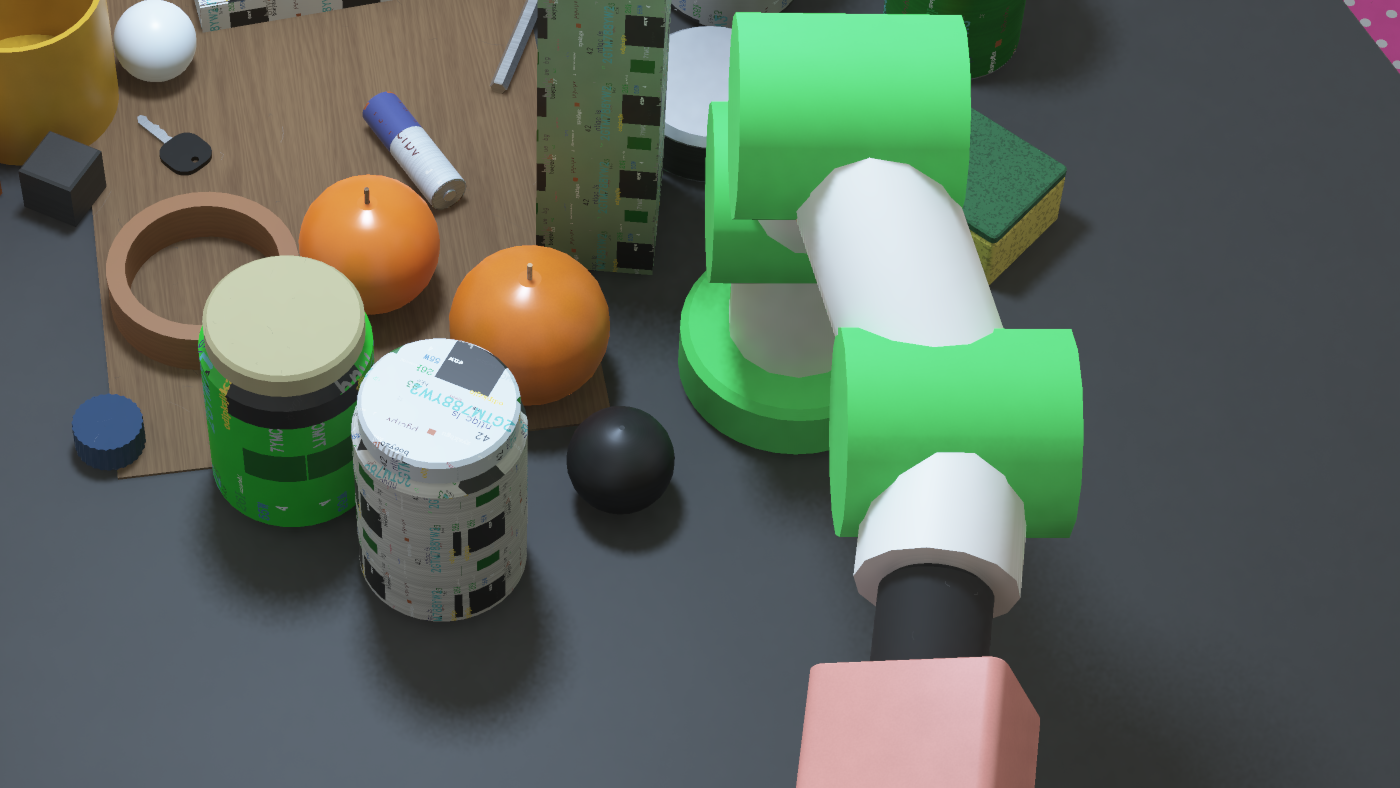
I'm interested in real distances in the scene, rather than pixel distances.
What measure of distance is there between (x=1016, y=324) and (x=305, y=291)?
0.375 meters

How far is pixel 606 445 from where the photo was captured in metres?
1.613

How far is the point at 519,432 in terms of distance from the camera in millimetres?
1542

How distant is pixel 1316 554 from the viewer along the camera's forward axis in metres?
1.652

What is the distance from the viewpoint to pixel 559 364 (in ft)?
5.377

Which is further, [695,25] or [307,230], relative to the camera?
[695,25]

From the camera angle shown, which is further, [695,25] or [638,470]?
[695,25]

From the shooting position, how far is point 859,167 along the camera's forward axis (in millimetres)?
1375

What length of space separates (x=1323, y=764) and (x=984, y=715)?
1.169ft

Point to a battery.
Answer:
[414,150]

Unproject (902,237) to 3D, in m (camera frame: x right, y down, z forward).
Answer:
(0.081, -0.062, 1.368)

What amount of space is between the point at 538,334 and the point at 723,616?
16.0 cm

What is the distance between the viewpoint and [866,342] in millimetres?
1359

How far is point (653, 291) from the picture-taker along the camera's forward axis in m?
1.733

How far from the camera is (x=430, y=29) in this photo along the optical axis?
6.013 ft

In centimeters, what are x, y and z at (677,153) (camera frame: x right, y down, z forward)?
(-1.2, -12.3, 176.1)

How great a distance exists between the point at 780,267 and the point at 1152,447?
0.231 metres

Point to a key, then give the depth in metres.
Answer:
(179, 149), 1.770 metres
